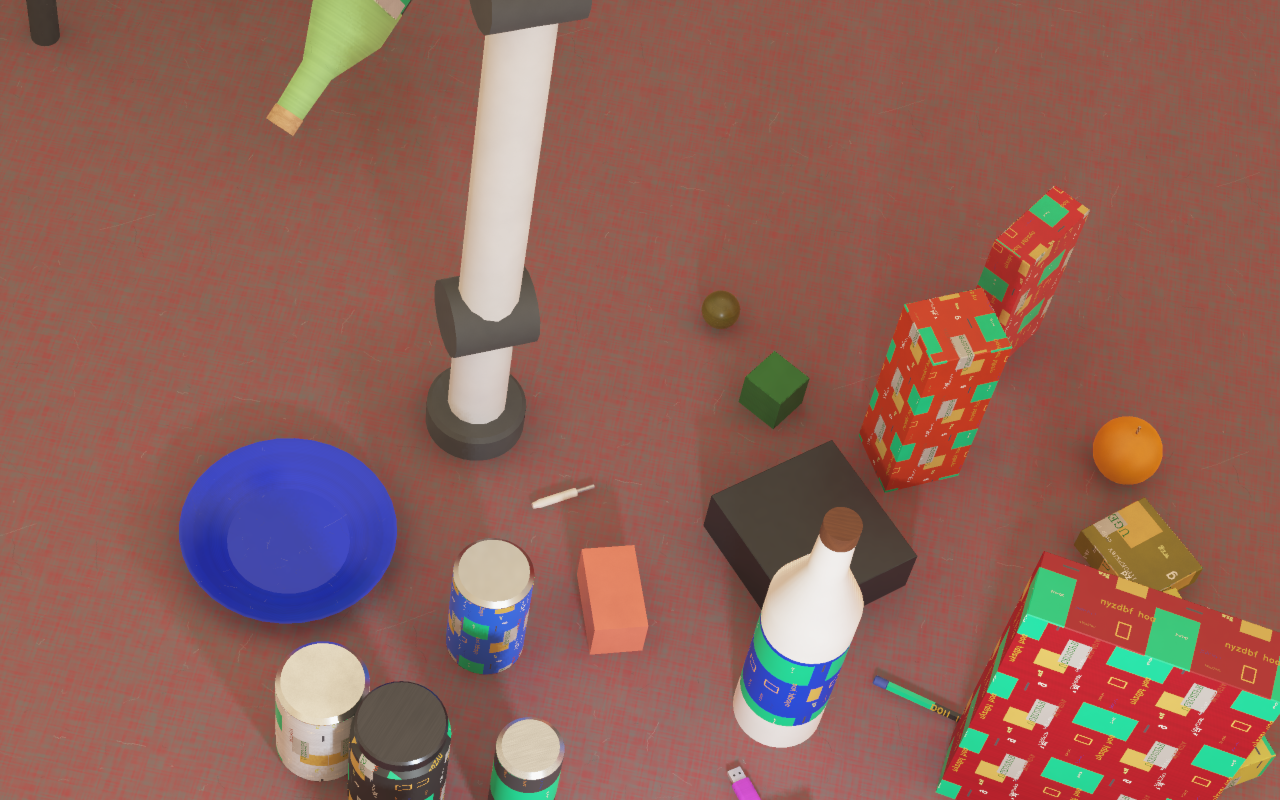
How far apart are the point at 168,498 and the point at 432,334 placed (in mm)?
293

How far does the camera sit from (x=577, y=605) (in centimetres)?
209.2

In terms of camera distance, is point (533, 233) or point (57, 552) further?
point (533, 233)

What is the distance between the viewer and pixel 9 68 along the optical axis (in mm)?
2352

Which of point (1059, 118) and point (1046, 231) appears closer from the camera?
point (1046, 231)

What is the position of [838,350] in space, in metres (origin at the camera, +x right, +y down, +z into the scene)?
(0.187, -0.047, 2.279)

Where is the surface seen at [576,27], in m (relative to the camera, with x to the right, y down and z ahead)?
(-0.065, -0.380, 2.470)

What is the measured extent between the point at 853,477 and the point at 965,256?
1.091 ft

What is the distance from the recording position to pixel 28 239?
7.350 feet

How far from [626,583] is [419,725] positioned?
268 mm

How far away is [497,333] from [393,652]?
0.932 ft

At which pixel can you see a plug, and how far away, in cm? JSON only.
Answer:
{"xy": [560, 496], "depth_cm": 214.3}

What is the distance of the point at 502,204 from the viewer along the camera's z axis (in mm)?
1882

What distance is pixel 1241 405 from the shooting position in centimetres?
229.9

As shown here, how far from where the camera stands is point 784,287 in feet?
7.590

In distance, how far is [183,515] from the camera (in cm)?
206.8

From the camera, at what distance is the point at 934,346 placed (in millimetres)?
2037

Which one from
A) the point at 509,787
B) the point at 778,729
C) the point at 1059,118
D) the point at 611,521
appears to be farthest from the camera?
the point at 1059,118

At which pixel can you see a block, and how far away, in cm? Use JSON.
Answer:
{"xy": [612, 599], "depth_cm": 204.9}
